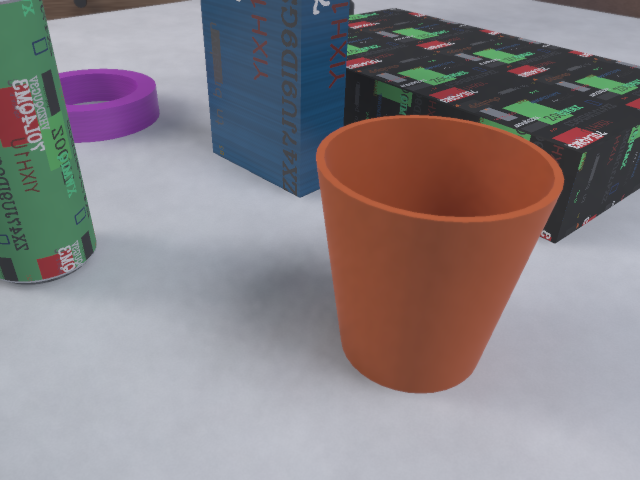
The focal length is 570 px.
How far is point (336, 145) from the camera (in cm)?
22.2
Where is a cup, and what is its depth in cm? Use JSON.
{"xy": [426, 265], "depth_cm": 18.2}
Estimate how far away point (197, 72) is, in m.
0.571
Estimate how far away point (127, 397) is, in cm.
22.3
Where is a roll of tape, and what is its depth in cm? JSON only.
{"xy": [111, 113], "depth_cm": 41.9}
